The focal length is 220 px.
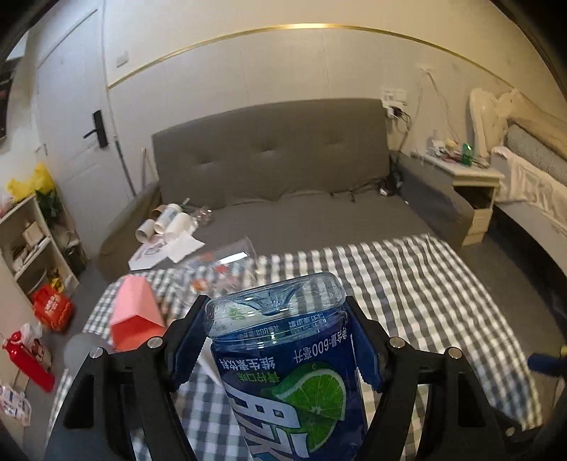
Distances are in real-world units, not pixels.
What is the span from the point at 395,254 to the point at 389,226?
503mm

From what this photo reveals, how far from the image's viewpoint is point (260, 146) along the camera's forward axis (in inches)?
36.35

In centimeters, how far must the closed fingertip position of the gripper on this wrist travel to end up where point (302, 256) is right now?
18.2

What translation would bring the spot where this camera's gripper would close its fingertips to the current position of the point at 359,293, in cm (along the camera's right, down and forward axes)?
(9.7, 2.3, 10.3)

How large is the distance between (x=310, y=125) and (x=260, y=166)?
30.3cm

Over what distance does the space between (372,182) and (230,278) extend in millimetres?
950

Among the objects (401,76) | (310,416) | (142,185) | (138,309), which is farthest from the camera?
(142,185)

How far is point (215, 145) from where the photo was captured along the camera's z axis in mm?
926

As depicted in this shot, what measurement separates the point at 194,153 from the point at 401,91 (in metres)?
1.15

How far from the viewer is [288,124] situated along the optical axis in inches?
34.56

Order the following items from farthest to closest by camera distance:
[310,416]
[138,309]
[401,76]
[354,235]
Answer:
1. [401,76]
2. [354,235]
3. [138,309]
4. [310,416]

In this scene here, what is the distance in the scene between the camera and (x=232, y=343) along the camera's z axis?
7.5 centimetres

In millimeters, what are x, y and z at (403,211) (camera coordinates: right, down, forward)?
(522, -130, 774)

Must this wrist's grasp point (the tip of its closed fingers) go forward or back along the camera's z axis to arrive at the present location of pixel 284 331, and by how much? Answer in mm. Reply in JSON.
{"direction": "back", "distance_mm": 57}

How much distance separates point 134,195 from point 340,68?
4.265ft

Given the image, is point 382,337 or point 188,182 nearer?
point 382,337

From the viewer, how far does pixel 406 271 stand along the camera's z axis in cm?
25.0

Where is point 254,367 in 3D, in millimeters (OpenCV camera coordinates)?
(-8, 46, 71)

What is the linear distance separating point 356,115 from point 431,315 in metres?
0.96

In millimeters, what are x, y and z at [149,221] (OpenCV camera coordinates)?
(-584, -98, 889)

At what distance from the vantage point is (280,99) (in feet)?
2.95

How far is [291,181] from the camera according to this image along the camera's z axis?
0.98m

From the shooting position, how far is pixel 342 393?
0.245 feet

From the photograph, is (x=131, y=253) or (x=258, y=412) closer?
(x=258, y=412)

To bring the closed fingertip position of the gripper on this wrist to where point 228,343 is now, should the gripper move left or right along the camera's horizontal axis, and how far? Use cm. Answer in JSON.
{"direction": "left", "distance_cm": 1.8}

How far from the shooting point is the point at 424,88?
778 mm

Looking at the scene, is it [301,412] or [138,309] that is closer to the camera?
[301,412]
